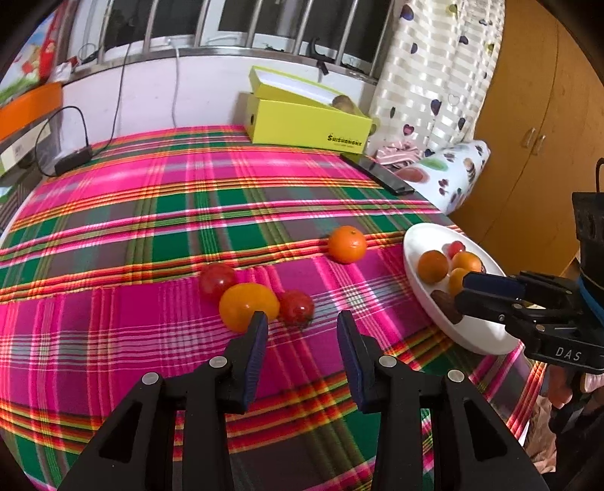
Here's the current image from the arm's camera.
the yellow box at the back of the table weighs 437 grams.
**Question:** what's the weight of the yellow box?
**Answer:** 437 grams

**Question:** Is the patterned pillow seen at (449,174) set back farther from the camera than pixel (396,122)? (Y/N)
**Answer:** N.

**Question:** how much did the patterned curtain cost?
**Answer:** can't tell from the photo

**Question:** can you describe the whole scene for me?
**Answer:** a table with a bright plaid cloth has some red and orange fruit on it, plus a white dish holding more. black gripper jaws reach in from the bottom, and another black gripper is on the right. behind the table there's a yellow box, a barred window, a patterned curtain and a wooden cabinet.

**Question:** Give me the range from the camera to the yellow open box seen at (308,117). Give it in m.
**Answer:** 0.413 m.

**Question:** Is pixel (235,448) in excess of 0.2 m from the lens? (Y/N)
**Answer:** N.

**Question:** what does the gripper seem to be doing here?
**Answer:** it looks like fruit is being moved between the table and the white dish.

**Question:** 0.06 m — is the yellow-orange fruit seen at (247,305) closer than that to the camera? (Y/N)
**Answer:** N.

